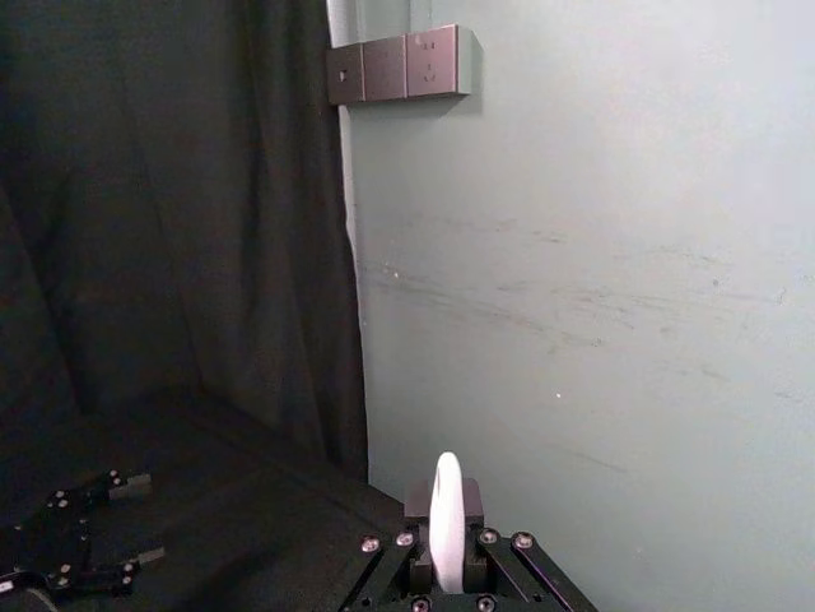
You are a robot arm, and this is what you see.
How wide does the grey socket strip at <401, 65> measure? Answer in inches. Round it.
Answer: Looks like 3 inches.
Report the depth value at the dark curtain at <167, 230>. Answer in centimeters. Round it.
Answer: Depth: 83 centimeters.
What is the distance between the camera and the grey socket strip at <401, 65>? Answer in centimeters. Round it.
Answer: It's roughly 75 centimeters from the lens.
